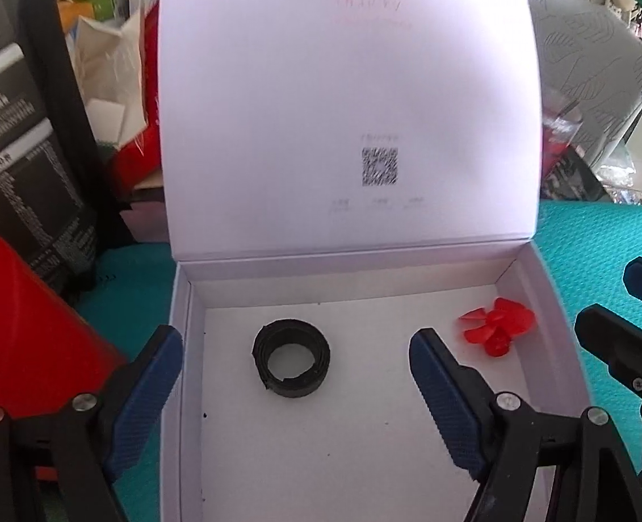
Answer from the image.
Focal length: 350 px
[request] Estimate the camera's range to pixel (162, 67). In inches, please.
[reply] 5.6 in
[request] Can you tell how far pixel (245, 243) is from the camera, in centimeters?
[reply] 17.6 cm
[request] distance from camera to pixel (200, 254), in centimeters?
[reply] 17.5 cm
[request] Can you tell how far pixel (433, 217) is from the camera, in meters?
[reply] 0.183 m
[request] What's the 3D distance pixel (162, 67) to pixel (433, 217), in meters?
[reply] 0.164 m
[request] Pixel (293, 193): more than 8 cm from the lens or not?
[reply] yes
